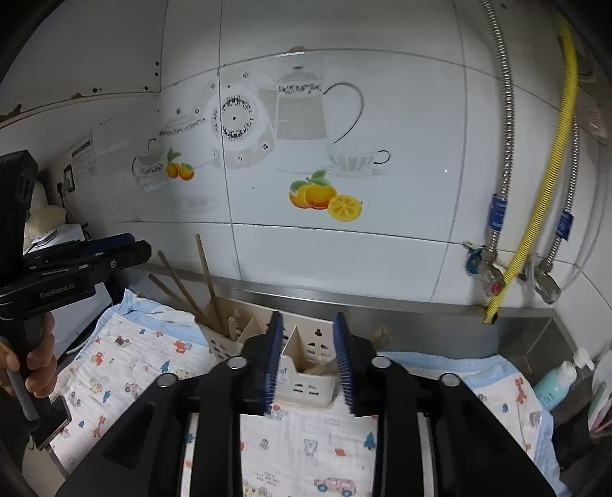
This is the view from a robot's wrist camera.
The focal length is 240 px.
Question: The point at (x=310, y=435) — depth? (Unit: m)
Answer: The distance between the lens and the point at (x=310, y=435) is 0.269 meters.

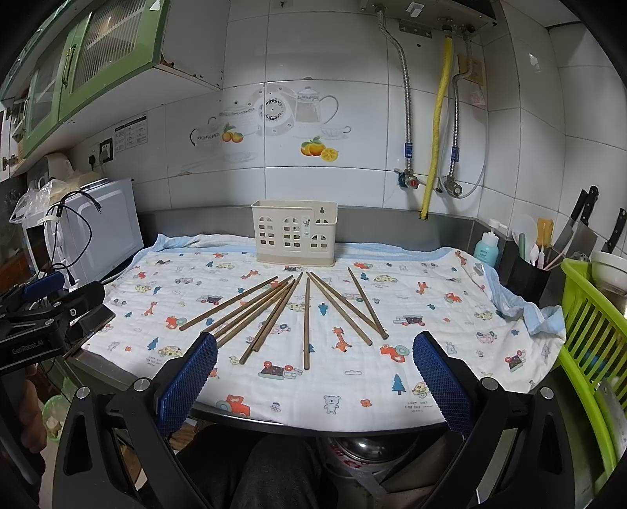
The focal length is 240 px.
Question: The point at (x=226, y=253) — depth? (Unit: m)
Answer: The distance between the lens and the point at (x=226, y=253) is 0.637 meters.

